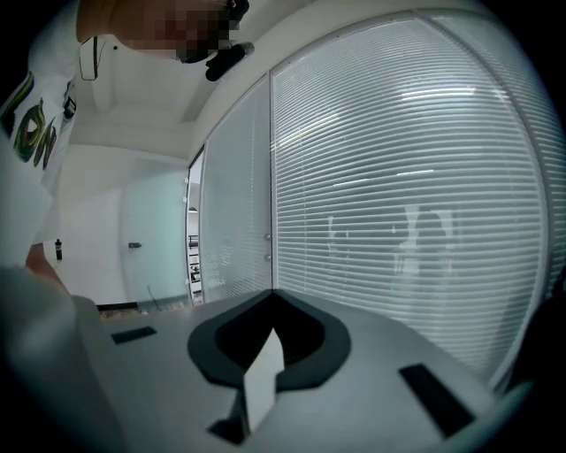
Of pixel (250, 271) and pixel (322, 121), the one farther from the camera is pixel (250, 271).
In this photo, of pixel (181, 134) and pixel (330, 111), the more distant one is pixel (181, 134).
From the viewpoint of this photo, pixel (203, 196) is 129.9cm away.
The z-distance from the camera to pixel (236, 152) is 88.3cm.
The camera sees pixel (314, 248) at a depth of 49.5cm.
